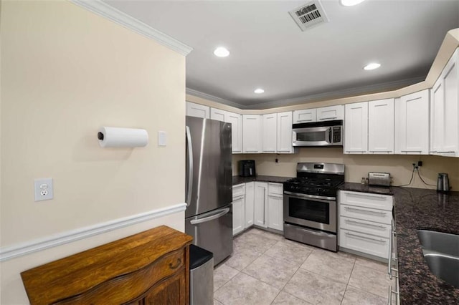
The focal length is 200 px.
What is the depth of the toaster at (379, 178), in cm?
298.5
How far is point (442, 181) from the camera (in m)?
2.53
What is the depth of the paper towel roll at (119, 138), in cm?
138.5
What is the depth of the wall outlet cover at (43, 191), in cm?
117.1
